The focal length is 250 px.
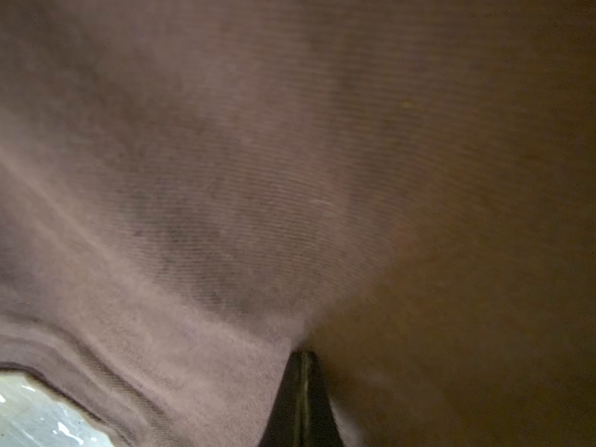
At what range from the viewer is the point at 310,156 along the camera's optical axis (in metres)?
0.063

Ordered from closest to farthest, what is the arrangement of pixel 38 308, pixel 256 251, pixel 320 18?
pixel 320 18 < pixel 256 251 < pixel 38 308

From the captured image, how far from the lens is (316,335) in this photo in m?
0.086

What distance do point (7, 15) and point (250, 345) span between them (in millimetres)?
111

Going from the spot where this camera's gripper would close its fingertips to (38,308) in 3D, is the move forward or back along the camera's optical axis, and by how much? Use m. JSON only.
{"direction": "forward", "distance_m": 0.021}

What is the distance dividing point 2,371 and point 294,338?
210 millimetres

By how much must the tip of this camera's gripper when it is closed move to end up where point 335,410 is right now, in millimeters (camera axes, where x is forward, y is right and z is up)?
(1, 17, -16)

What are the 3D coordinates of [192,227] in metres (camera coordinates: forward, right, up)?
(0.078, -0.034, -0.001)

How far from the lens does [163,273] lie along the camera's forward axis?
8.8 centimetres

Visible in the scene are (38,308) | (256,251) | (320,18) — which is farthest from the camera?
(38,308)

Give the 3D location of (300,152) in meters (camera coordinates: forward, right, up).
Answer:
(0.063, 0.000, 0.017)

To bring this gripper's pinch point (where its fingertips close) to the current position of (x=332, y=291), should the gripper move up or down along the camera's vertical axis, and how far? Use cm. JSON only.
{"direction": "up", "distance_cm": 3.1}

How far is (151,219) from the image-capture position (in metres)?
0.077

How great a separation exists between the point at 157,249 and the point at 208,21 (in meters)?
0.064

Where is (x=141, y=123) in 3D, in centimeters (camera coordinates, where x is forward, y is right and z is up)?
(6.3, -4.0, 2.4)

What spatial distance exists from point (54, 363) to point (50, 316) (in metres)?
0.042

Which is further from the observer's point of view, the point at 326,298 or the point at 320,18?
the point at 326,298

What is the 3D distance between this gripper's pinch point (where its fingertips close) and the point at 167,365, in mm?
63

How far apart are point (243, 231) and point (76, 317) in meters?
0.101

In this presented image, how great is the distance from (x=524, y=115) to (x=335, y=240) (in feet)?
0.156

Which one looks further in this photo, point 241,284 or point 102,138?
point 241,284

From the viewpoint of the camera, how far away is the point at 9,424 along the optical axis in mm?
196

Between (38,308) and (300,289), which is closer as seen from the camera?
(300,289)

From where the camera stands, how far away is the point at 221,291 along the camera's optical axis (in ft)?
0.291

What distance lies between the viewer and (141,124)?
6.3 centimetres

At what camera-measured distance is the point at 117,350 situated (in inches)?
4.61

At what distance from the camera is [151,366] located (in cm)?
11.7
